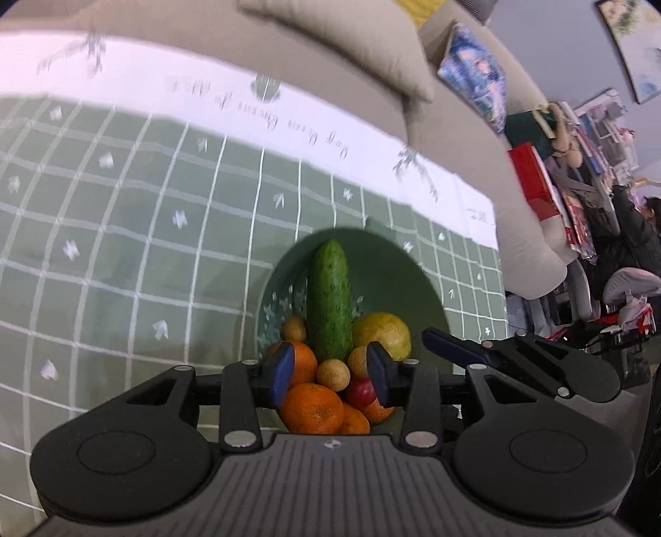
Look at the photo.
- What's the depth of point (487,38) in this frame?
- around 32.2 in
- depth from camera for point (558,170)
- around 46.0 in
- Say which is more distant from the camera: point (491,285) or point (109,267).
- point (491,285)
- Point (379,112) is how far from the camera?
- around 20.5 in
